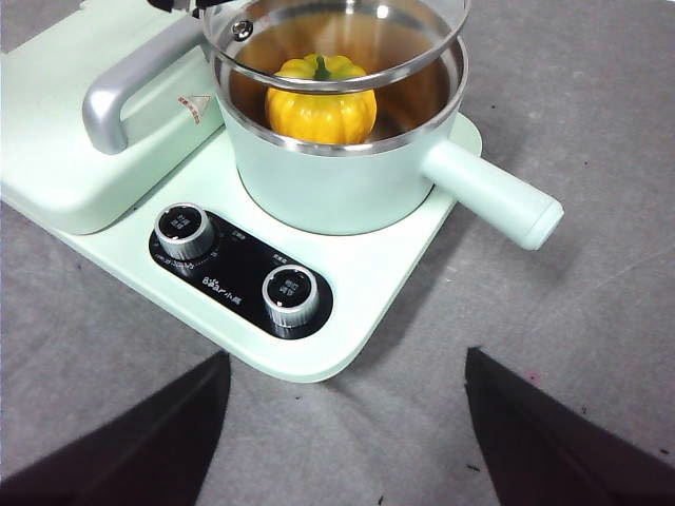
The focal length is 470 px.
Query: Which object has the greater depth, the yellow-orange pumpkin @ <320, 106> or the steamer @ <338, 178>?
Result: The yellow-orange pumpkin
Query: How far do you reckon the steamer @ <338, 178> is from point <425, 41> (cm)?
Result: ~11.8 cm
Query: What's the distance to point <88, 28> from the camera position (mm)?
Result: ~389 mm
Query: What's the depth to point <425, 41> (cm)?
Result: ~31.4 cm
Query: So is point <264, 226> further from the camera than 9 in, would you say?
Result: Yes
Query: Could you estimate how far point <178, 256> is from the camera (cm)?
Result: ~30.6 cm
